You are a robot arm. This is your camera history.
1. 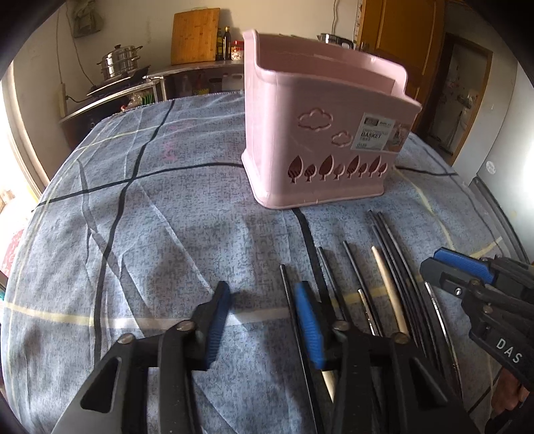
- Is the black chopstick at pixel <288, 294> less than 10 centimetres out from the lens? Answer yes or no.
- no
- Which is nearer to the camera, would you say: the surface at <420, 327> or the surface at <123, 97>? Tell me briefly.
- It's the surface at <420, 327>.
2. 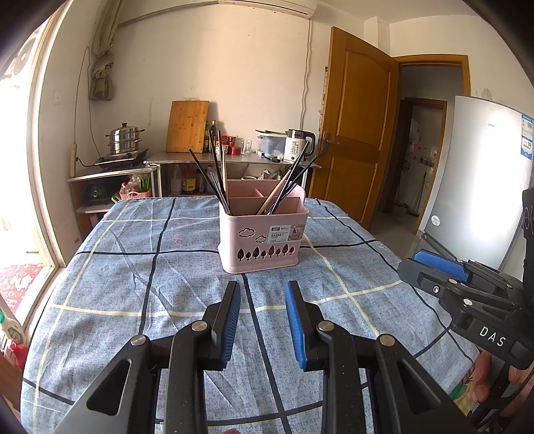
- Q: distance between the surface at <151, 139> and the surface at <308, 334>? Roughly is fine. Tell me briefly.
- Around 183 centimetres.
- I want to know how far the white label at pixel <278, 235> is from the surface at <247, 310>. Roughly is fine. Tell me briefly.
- It comes to 14 centimetres.
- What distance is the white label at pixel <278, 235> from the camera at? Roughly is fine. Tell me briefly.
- I'd say 35 centimetres.
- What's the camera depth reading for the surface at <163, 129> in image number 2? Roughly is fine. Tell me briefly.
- Around 139 centimetres.
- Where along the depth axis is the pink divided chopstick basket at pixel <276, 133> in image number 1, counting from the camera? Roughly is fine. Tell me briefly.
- Roughly 12 centimetres from the viewpoint.
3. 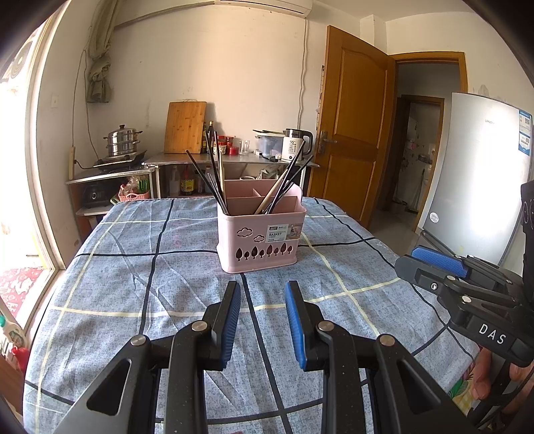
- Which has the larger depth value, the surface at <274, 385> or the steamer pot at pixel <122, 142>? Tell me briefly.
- Looks like the steamer pot at pixel <122, 142>.
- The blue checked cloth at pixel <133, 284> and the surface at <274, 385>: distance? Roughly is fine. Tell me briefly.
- Roughly 27 centimetres in a straight line.
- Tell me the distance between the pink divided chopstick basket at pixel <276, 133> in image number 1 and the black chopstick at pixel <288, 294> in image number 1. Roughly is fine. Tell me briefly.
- Just about 11 centimetres.
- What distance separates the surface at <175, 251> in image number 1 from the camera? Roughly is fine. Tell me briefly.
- Roughly 14 centimetres.
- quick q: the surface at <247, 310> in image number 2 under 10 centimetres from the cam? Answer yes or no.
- no
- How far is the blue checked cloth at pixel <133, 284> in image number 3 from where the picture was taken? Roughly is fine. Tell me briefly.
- The depth is 29 centimetres.
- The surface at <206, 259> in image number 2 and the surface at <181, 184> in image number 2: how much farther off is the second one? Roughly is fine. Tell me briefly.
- Just about 114 centimetres.
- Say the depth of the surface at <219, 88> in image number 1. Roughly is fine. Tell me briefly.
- Looks like 112 centimetres.
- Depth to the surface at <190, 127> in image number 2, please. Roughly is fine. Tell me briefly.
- 139 centimetres or so.
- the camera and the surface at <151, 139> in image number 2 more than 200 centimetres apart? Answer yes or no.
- no
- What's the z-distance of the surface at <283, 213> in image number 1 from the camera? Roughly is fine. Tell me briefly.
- Somewhere near 17 centimetres.
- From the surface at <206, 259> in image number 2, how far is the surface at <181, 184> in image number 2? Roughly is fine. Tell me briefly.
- About 134 centimetres apart.
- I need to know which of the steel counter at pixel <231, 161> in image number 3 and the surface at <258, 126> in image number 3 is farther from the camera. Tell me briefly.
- The surface at <258, 126> in image number 3 is deeper.
